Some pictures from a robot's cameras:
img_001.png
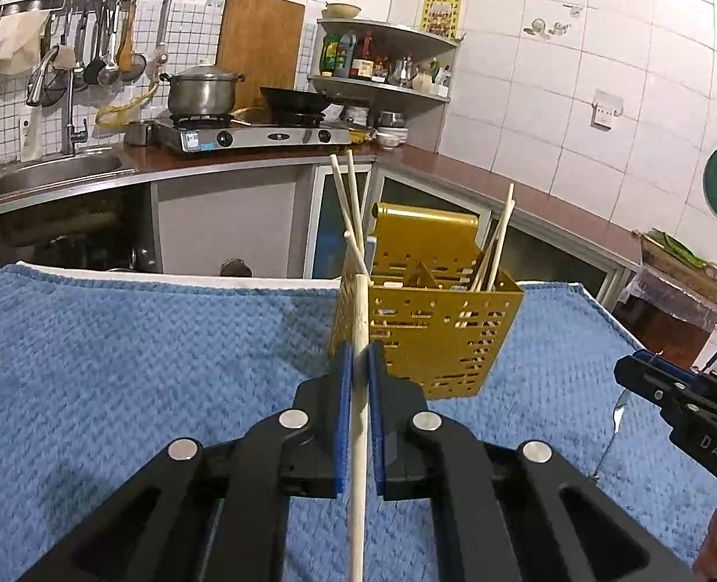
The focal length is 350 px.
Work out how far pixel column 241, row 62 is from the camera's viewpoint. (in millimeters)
1280
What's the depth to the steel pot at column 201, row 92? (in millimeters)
937
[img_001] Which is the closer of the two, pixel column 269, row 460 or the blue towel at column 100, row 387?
pixel column 269, row 460
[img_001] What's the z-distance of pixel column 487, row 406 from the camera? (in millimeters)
345
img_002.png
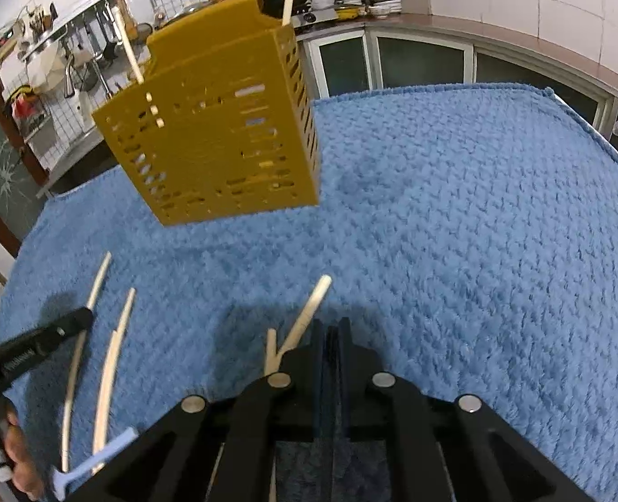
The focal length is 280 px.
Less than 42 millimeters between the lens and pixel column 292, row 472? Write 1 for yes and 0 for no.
0
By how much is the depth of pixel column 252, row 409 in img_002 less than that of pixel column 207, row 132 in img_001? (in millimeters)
863
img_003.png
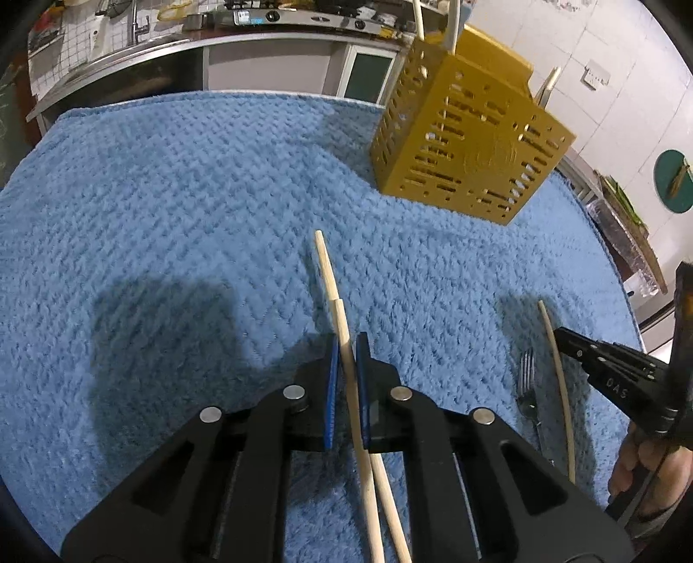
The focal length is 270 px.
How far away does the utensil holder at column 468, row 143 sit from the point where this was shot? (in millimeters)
170
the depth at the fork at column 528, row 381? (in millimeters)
155
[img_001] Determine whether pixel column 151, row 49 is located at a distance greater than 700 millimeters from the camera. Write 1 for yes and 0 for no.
1
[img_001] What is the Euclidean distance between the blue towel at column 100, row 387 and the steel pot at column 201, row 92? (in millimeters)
1032
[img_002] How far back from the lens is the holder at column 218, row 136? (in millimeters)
167
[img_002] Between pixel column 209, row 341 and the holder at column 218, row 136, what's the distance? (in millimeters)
131
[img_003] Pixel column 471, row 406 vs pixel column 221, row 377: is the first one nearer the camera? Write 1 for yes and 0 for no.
0
